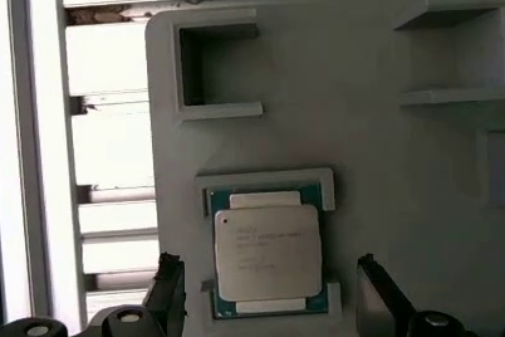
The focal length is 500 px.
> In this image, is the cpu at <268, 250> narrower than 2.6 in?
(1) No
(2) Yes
(2)
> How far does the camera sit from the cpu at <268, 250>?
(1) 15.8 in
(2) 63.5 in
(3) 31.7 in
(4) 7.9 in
(4)
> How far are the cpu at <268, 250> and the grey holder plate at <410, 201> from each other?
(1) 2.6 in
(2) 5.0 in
(1)
